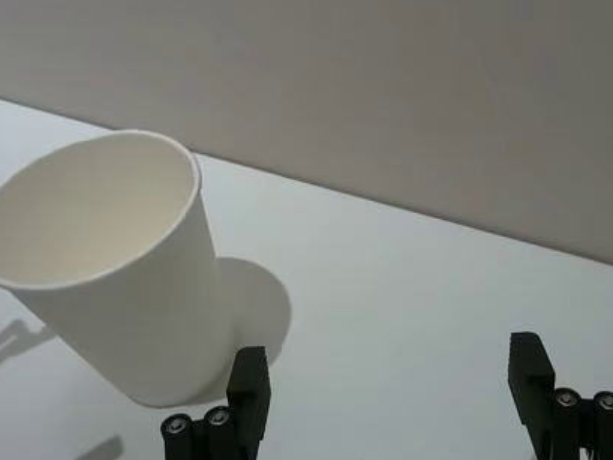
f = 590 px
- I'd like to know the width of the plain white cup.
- 8.4 cm
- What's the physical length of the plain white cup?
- 12.5 cm
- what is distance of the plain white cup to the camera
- 27.6 cm
